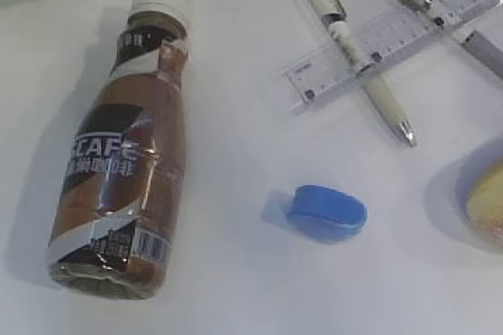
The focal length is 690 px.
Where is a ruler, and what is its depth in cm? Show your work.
Position in the image: (395, 37)
Edge pixels: (382, 15), (405, 57)
Size in pixels = sqrt((405 - 382)^2 + (57 - 15)^2) = 48 px
Actual size ≈ 3.1 cm
Distance = focal length * actual size / size in pixels = 690 * 3.1 / 48 = 44.6 cm
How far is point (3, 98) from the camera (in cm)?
38.4
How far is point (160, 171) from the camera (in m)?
0.332
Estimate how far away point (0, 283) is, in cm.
36.1
